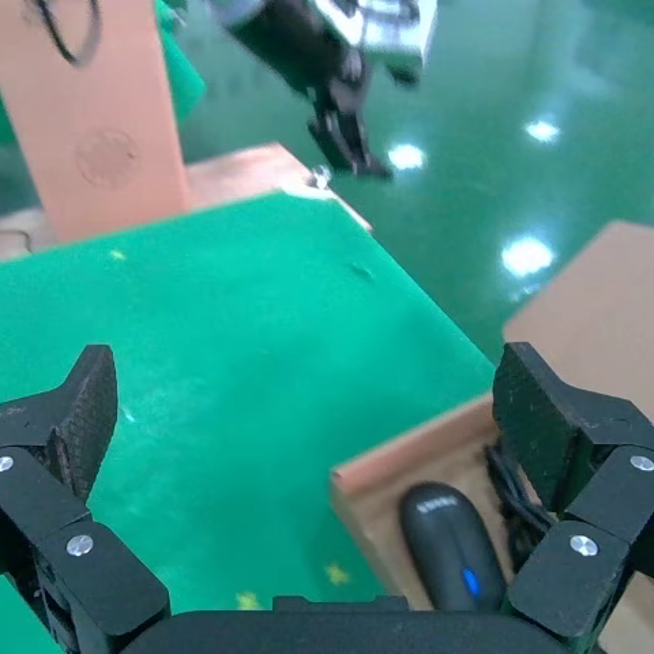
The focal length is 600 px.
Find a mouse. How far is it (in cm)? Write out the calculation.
Location: (453, 545)
Opposite edges: (413, 563), (488, 535)
Size in pixels = sqrt((488 - 413)^2 + (563 - 535)^2) = 80 px
Real size ≈ 6.1 cm
Distance from the camera = focal length * real size / size in pixels = 600 * 6.1 / 80 = 45.8 cm
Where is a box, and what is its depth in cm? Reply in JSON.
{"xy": [378, 478], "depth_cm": 48.1}
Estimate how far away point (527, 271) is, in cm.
161.0
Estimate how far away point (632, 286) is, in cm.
42.6
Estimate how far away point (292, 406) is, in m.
0.568
